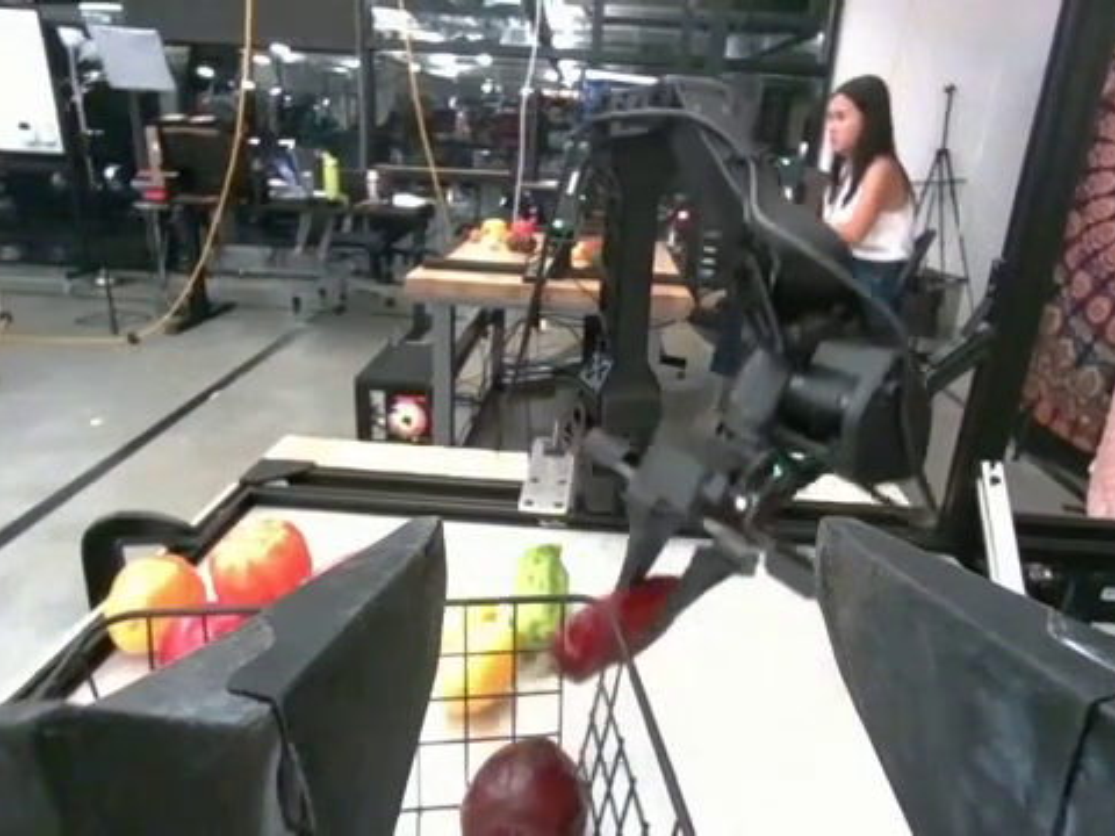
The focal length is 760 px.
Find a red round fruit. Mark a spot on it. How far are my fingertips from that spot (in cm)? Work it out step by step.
Where the fingertips would meet: at (632, 557), depth ≈ 11.0 cm
Red round fruit: at (526, 790), depth ≈ 37.8 cm
Ahead = object depth - fingertip depth = 37.8 - 11.0 = 26.8 cm
Right of the fingertips ≈ -2.9 cm
Down from the fingertips ≈ 16.5 cm
Distance = √(ahead² + right² + down²) = √(26.8² + (-2.9)² + 16.5²) = 31.6 cm
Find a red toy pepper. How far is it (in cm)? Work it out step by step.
Position in the image: (584, 646)
Opposite edges: (554, 659), (667, 600)
Apparent size = √((667 - 554)² + (659 - 600)²) = 127 px
Real size ≈ 8.8 cm
Distance = focal length × real size / apparent size = 760 × 8.8 / 127 = 52.7 cm
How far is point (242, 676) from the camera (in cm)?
6.2
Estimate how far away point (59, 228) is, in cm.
405.9
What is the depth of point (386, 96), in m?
4.05
